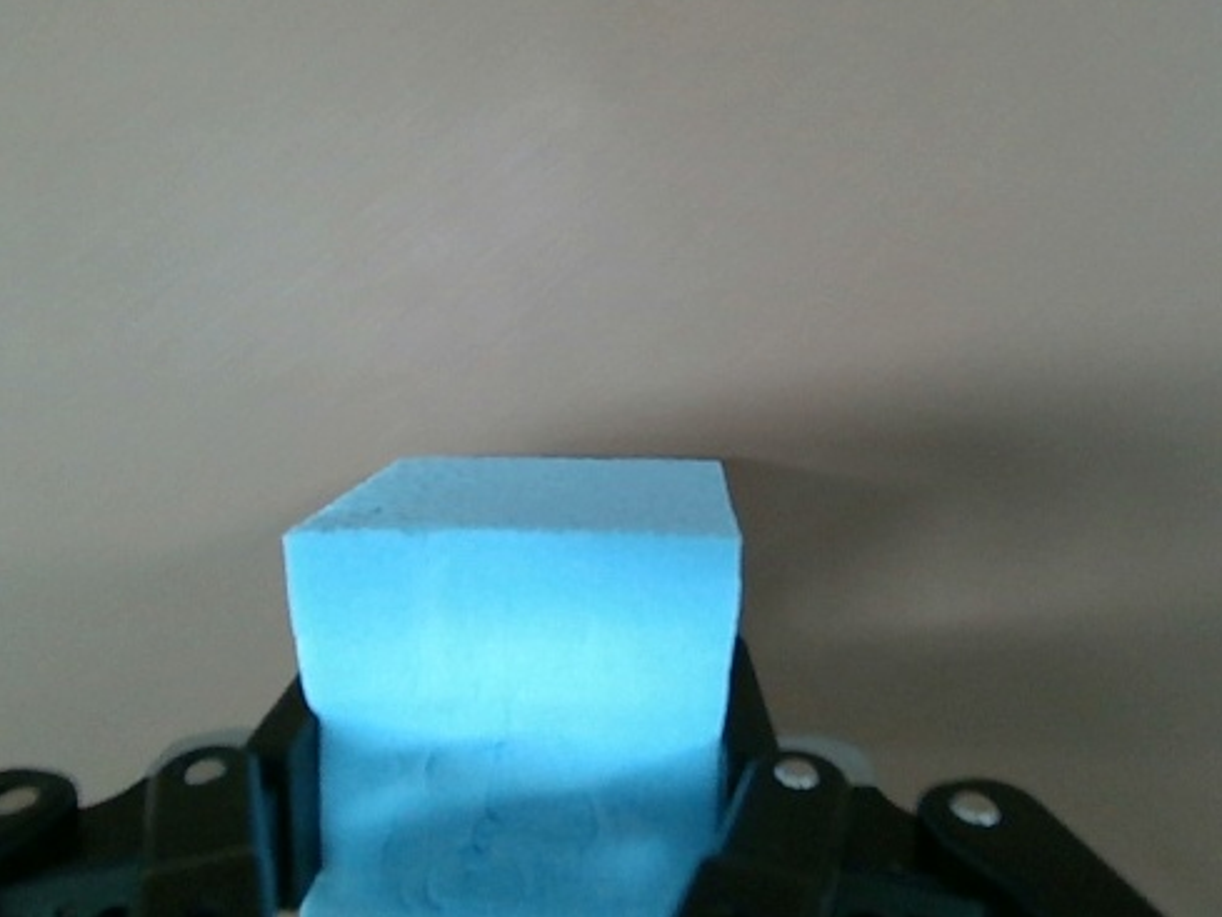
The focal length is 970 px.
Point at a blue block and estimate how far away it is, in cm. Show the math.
Pixel: (516, 620)
Edge pixels: (308, 692), (725, 692)
Size in the image = 725 - 308 = 417 px
Physical size ~ 5.4 cm
Distance from the camera = focal length * physical size / size in the image = 970 * 5.4 / 417 = 12.6 cm
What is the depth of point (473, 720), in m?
0.12
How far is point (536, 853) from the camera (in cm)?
12.3
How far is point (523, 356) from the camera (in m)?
0.20
